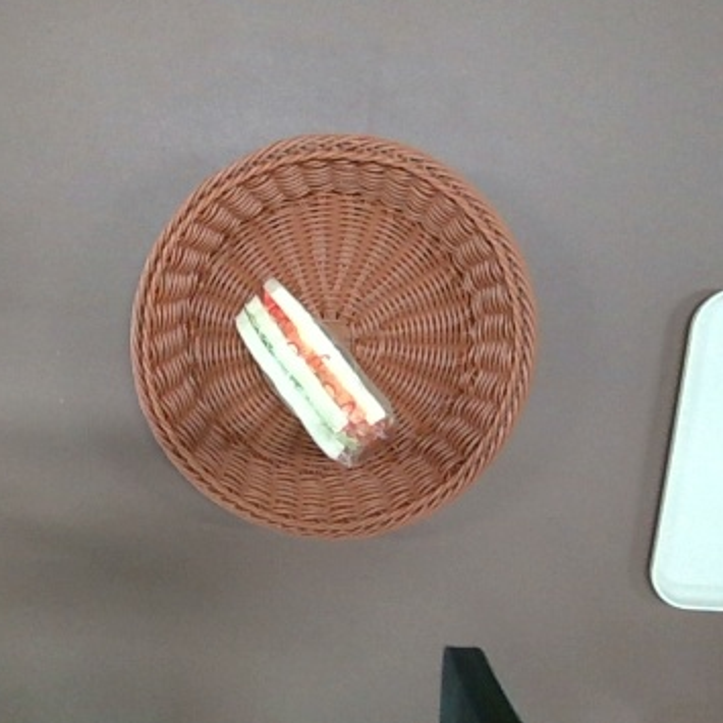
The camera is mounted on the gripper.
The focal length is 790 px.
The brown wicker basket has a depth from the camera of 598 mm.
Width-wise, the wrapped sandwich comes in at 52 mm.
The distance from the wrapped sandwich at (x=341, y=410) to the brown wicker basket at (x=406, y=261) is 148 mm.
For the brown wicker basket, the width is 288 mm.
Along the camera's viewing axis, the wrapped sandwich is 519 mm out.
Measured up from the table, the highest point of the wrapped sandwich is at 122 mm.
